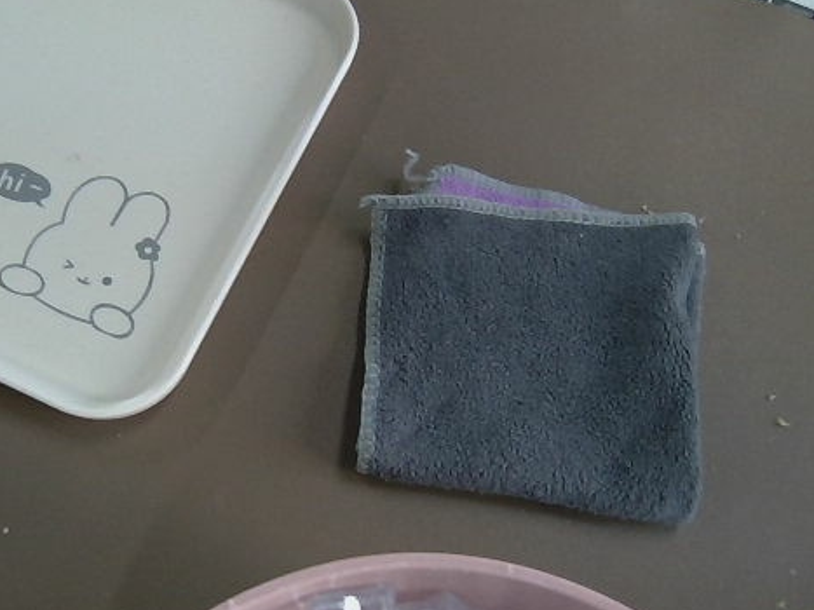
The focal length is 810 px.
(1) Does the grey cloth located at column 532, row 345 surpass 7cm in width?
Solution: yes
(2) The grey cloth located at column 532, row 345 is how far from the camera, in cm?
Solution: 30.5cm
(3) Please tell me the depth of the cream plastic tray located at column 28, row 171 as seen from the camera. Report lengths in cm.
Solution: 34.0cm
